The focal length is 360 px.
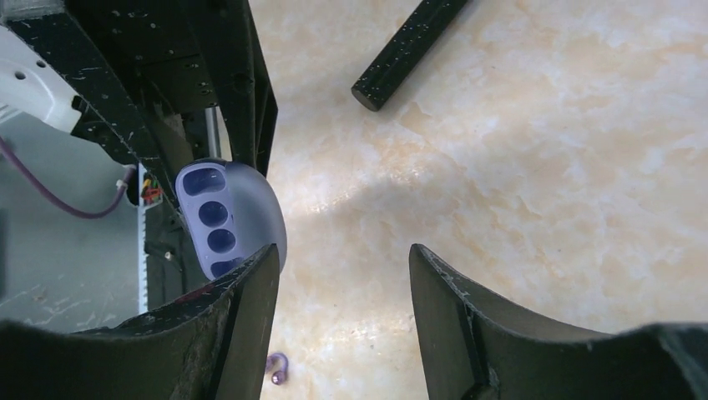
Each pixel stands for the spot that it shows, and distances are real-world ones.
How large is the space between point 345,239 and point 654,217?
26.7cm

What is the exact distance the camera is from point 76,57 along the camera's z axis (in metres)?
0.130

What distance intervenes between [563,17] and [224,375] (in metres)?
0.443

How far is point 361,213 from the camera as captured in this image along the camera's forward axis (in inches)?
14.77

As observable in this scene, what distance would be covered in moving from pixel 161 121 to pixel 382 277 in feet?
0.787

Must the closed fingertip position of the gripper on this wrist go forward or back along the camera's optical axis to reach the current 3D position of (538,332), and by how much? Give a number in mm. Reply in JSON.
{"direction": "back", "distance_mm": 84}

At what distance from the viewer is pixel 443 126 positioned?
375mm

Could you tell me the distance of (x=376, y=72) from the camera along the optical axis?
38.1 cm

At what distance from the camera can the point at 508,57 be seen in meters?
0.375

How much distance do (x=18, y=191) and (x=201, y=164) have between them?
63.4 cm

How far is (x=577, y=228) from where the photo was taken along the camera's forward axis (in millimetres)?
305

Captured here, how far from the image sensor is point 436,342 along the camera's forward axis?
104 mm

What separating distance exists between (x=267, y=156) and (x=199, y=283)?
26.9 centimetres

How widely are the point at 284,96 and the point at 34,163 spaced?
0.464m

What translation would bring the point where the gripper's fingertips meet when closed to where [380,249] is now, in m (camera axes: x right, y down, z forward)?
(0.030, 0.026, 0.207)

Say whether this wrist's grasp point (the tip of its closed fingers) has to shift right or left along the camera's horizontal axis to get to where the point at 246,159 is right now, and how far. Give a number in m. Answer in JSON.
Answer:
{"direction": "left", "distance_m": 0.047}

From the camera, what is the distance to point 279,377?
34.4 cm

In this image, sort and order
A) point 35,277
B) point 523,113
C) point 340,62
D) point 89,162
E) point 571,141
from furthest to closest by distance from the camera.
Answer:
point 89,162, point 35,277, point 340,62, point 523,113, point 571,141

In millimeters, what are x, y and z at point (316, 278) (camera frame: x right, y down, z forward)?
(-39, 78, 369)

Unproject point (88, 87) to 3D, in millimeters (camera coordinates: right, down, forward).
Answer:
(-104, -45, 140)

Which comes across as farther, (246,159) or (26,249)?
(26,249)

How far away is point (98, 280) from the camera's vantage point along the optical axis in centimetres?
46.1

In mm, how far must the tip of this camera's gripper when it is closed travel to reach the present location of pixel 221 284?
60

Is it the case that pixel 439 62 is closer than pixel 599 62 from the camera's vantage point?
No

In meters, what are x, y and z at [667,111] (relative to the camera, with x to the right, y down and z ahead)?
(0.272, -0.079, 0.310)

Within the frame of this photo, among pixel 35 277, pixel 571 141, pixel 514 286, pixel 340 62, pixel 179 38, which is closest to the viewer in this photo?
pixel 179 38
